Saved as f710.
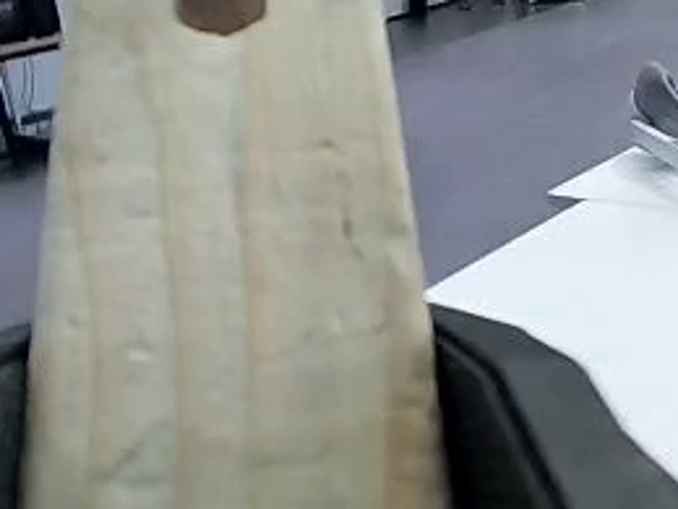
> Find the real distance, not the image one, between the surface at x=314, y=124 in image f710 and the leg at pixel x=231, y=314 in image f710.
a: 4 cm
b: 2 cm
b: 2 cm
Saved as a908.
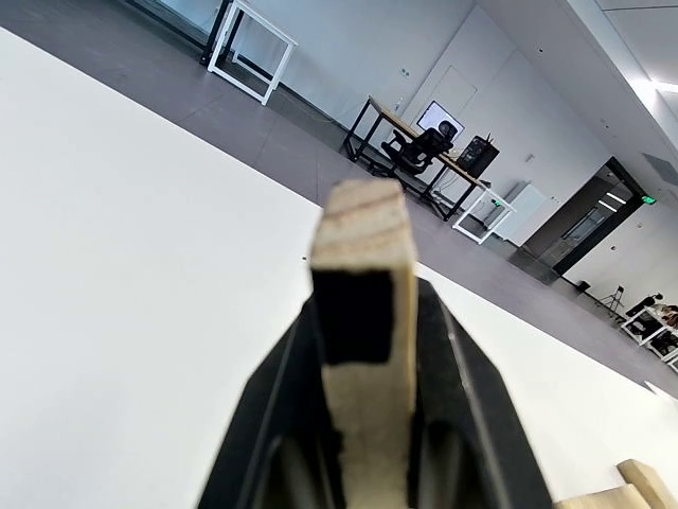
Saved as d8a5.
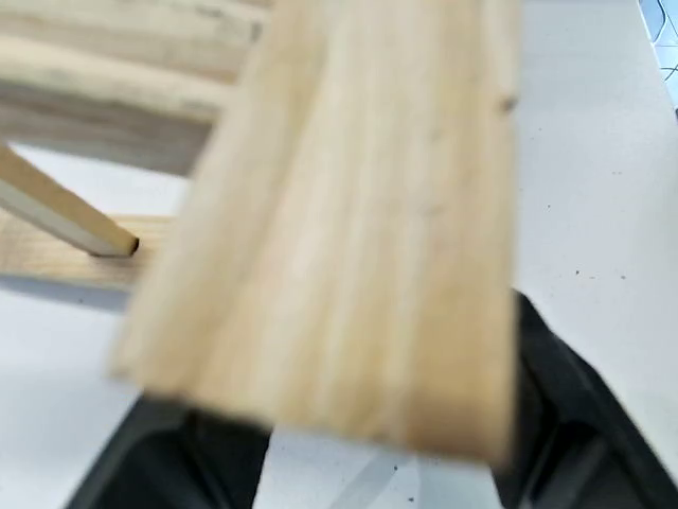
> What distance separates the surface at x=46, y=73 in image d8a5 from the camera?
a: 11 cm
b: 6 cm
b: 6 cm
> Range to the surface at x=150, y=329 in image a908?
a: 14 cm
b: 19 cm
b: 19 cm
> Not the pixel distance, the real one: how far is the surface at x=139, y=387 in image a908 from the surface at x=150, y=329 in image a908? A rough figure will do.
4 cm
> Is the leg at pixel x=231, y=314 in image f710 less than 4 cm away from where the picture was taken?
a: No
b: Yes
a: No
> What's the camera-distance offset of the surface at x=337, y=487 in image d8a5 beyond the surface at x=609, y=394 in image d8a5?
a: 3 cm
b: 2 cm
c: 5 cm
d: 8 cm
c: 5 cm
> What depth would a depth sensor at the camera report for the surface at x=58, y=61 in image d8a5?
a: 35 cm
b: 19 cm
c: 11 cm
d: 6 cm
d: 6 cm
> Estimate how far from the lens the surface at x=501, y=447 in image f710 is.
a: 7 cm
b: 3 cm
a: 7 cm
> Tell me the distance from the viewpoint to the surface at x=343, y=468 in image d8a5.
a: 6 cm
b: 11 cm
b: 11 cm
